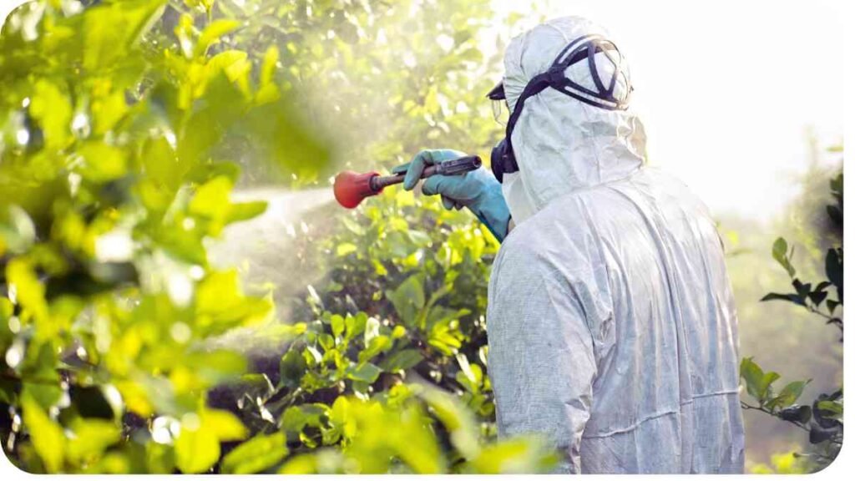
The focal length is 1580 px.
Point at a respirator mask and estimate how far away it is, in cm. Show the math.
Pixel: (564, 87)
Opposite edges: (491, 153), (615, 48)
Size in the image = sqrt((615 - 491)**2 + (153 - 48)**2) = 162 px
Physical size ~ 22.5 cm
Distance = focal length * physical size / size in the image = 1580 * 22.5 / 162 = 219.4 cm
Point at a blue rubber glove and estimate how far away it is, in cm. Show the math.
Pixel: (461, 189)
Opposite edges: (412, 160), (509, 217)
Size in the image = sqrt((509 - 412)**2 + (217 - 160)**2) = 113 px
Physical size ~ 18.4 cm
Distance = focal length * physical size / size in the image = 1580 * 18.4 / 113 = 257.3 cm
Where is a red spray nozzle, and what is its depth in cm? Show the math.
Pixel: (376, 183)
Opposite edges: (332, 192), (479, 161)
Size in the image = sqrt((479 - 332)**2 + (192 - 161)**2) = 150 px
Physical size ~ 24.6 cm
Distance = focal length * physical size / size in the image = 1580 * 24.6 / 150 = 259.1 cm
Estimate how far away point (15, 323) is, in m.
1.44
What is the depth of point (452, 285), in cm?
279.7
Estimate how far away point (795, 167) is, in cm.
296.1
